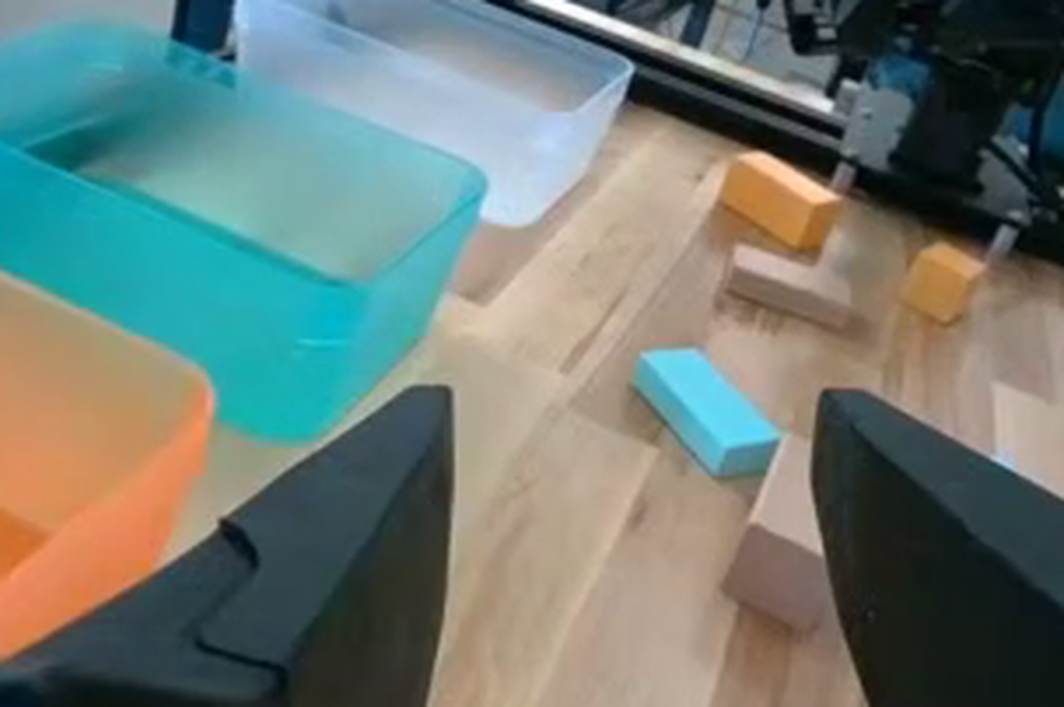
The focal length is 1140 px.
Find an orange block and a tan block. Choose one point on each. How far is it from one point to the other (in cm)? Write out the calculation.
Orange block: at (771, 190), depth ≈ 63.3 cm
Tan block: at (771, 278), depth ≈ 55.9 cm
Offset across the image ≈ 4.9 cm
Depth offset = 63.3 - 55.9 = 7.4 cm
Distance = √(offset across the image² + depth offset²) = √(4.9² + 7.4²) = 8.9 cm
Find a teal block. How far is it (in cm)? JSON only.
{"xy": [701, 407], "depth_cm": 43.1}
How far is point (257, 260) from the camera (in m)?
0.331
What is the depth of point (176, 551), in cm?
31.6
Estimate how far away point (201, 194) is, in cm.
48.6
